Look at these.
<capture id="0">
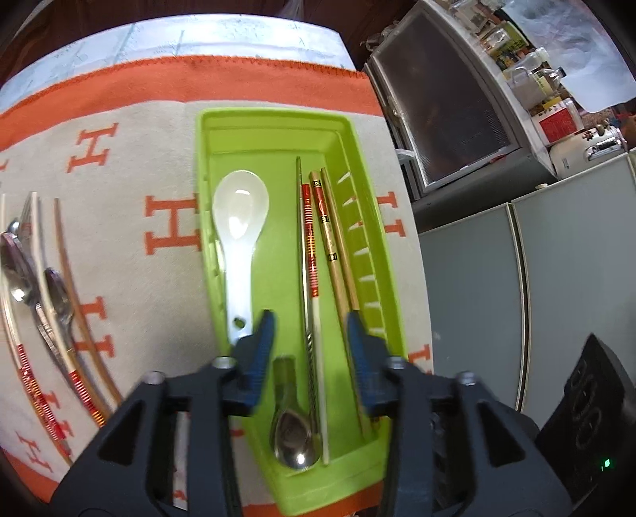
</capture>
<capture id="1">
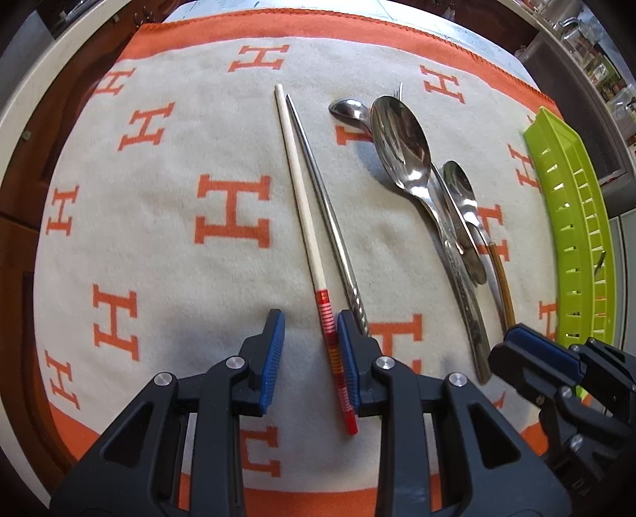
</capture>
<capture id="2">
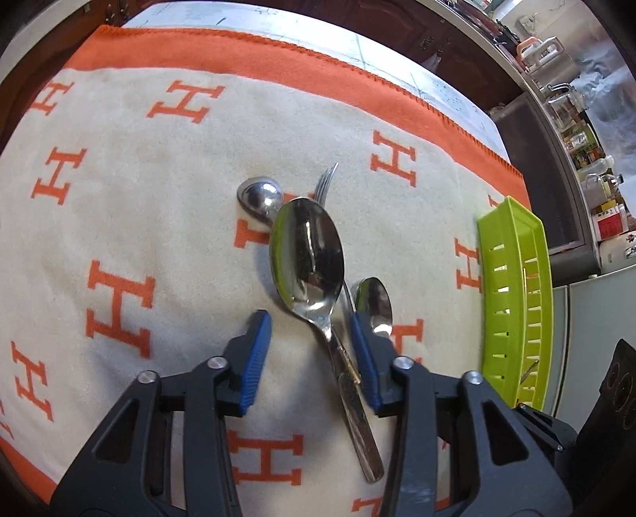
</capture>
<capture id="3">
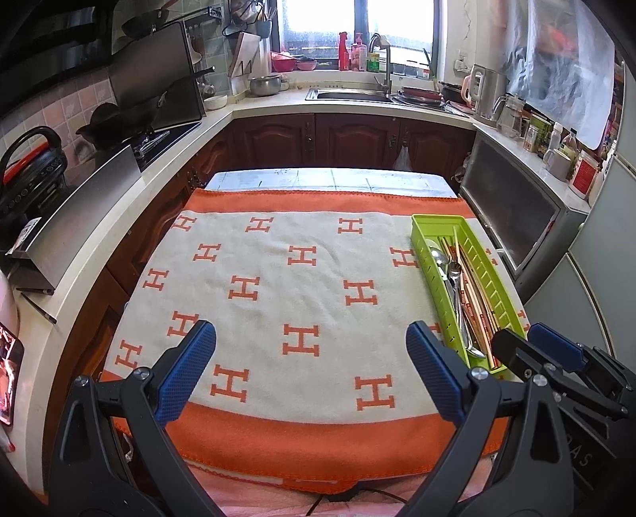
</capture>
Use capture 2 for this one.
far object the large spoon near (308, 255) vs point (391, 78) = Point (391, 78)
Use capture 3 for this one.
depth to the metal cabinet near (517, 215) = 24.0 in
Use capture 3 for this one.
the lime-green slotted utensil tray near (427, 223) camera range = 15.8 in
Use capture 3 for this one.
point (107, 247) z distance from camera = 12.5 in
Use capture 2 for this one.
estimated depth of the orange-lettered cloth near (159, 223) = 4.5 in
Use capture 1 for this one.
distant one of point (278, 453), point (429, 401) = Point (278, 453)
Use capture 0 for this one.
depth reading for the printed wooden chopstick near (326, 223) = 7.3 in
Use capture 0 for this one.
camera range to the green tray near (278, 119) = 6.1 in
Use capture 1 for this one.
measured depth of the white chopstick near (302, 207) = 5.2 in
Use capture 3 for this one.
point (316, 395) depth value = 9.4 in
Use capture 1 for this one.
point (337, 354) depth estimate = 4.6 in
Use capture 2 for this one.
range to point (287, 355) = 4.7 in
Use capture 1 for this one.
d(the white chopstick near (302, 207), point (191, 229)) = 2.5 in
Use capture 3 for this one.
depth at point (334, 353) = 10.8 in
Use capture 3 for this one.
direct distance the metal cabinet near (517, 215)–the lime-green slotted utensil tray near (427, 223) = 21.2 in
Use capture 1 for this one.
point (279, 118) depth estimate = 5.7 in
